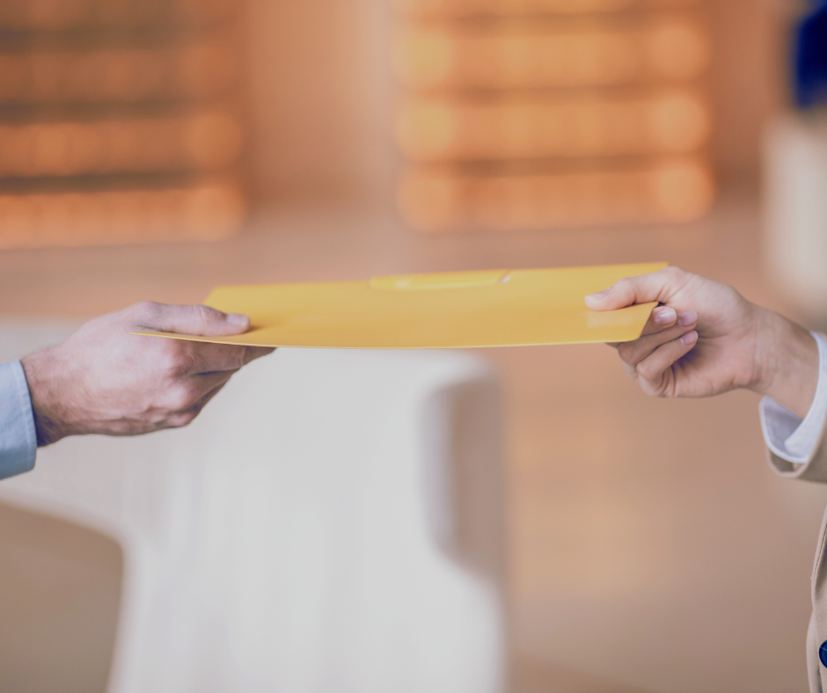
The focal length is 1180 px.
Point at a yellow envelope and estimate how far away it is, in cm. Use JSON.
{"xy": [431, 310], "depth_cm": 70.8}
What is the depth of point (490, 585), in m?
1.023
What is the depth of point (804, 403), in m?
0.804
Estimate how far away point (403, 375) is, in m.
1.030
